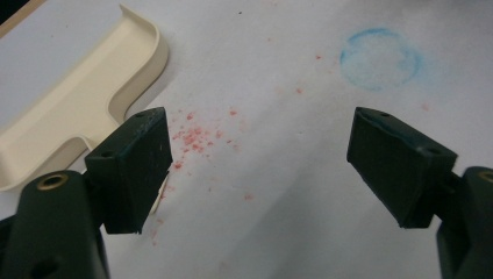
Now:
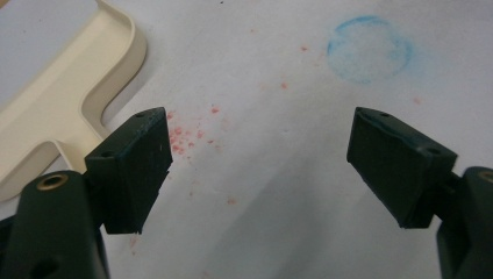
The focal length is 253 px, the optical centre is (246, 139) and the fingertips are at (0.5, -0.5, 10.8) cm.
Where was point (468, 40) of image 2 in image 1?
[473, 52]
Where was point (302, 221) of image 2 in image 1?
[315, 217]
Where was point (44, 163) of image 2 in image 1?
[73, 156]
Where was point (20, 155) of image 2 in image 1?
[48, 149]
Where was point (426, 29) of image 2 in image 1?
[434, 41]
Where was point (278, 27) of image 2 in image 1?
[294, 36]
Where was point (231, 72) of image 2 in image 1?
[249, 77]
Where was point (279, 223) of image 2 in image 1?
[293, 219]
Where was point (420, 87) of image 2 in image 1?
[428, 95]
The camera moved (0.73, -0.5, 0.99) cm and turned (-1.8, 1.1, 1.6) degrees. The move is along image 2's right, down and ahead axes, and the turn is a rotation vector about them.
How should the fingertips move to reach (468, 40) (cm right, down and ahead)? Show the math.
Match in image 1: (473, 52)
Lens distortion: small
Corrected for the turn = (473, 52) rotated by (1.8, -1.1, -1.6) degrees = (464, 38)
Disparity in x = 464 - 468 = -4 px, too small to triangulate
Depth ~ 13.5 cm
Right of the camera = (x - centre x) * depth / focal length = (468 - 246) * 13.5 / 253 = 11.8 cm
Down from the camera = (y - centre y) * depth / focal length = (40 - 139) * 13.5 / 253 = -5.3 cm
From the fingertips = (right, down, depth) - fingertips = (11.8, -5.3, 13.5) - (0.5, -0.5, 10.8) = (11.3, -4.8, 2.7) cm
Between the fingers? no
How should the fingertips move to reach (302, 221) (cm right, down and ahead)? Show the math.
Match in image 1: (315, 217)
Lens distortion: small
Corrected for the turn = (315, 217) rotated by (1.8, -1.1, -1.6) degrees = (311, 206)
Disparity in y = 206 - 221 = -15 px
Pixels from centre = 206 - 139 = 67 px
Depth = (focal length * move down - pixels from centre * move ahead) / disparity = (253 * (-0.5) - 67 * 0.99) / (-15) = (-126.5 - 66.33) / (-15) = -192.83 / (-15) = 12.9 cm
Right of the camera = (x - centre x) * depth / focal length = (302 - 246) * 12.9 / 253 = 2.9 cm
Down from the camera = (y - centre y) * depth / focal length = (221 - 139) * 12.9 / 253 = 4.2 cm
From the fingertips = (right, down, depth) - fingertips = (2.9, 4.2, 12.9) - (0.5, -0.5, 10.8) = (2.4, 4.7, 2.1) cm
Between the fingers? no
